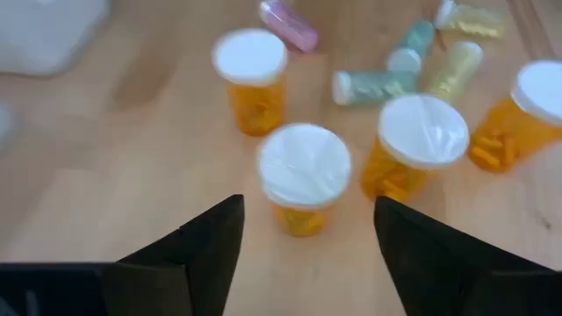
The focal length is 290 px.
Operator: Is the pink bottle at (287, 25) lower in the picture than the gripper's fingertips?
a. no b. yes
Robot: a. no
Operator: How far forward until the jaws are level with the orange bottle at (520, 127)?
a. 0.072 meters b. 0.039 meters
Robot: a. 0.072 meters
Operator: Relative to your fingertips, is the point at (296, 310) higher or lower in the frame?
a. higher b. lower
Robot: b. lower
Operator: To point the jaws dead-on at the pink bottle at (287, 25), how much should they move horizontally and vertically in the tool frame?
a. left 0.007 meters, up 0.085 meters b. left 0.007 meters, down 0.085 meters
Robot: a. left 0.007 meters, up 0.085 meters
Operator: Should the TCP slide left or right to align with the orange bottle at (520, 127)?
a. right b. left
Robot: a. right
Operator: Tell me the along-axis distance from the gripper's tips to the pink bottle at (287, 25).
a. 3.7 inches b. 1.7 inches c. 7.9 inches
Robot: c. 7.9 inches
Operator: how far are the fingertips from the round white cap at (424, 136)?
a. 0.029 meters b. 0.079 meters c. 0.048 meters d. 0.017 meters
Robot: b. 0.079 meters
